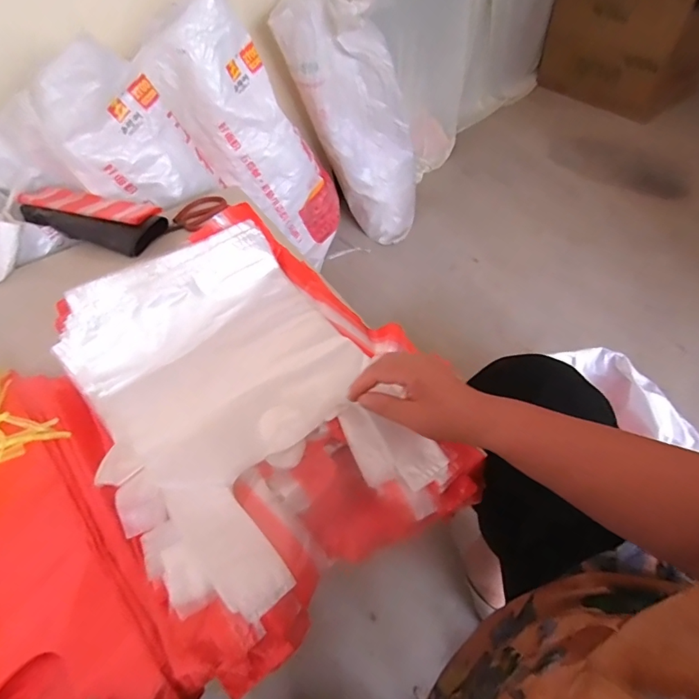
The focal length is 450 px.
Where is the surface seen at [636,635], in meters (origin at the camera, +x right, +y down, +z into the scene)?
(0.172, 0.171, 0.270)

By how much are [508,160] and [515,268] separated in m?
0.506

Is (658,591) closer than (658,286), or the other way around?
(658,591)

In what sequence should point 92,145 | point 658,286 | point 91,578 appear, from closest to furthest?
point 91,578 → point 92,145 → point 658,286

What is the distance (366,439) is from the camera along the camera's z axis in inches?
20.40

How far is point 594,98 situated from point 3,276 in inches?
93.62

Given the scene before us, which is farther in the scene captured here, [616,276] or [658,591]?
[616,276]

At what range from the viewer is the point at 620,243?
4.867 feet

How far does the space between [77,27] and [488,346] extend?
1431 millimetres

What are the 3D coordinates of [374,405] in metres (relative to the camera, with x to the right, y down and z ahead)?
(0.026, 0.057, 0.456)

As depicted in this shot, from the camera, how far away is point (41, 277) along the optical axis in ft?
2.952

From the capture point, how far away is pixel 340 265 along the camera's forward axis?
1454 mm

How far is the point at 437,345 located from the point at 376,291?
0.835ft

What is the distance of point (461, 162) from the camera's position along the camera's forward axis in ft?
5.447

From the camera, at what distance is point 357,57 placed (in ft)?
3.835

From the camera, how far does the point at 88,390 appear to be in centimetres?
56.9

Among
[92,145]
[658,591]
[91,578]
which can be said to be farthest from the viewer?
[92,145]

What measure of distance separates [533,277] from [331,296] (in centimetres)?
94.2

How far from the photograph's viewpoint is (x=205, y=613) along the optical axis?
0.431 metres

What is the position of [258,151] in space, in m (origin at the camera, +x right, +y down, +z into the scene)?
(-0.232, -0.505, 1.153)

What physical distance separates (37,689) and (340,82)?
4.368 feet

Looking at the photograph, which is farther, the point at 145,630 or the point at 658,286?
the point at 658,286

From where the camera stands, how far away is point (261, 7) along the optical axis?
51.25 inches
